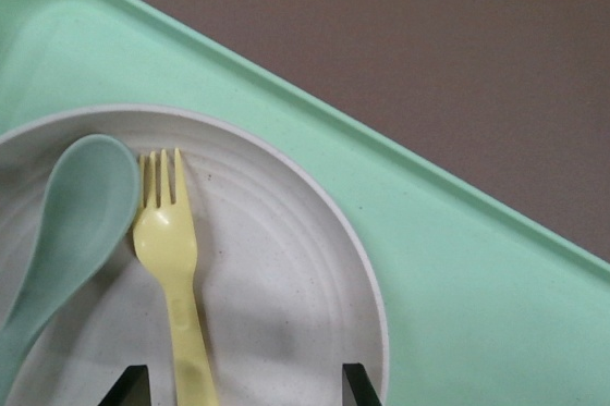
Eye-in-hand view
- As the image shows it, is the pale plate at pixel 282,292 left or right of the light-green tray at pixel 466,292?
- left
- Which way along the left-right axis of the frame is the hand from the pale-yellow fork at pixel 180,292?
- right
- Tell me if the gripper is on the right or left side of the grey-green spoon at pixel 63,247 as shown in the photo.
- right
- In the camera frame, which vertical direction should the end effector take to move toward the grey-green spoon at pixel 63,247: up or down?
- up
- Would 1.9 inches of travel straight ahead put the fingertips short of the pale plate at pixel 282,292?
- no
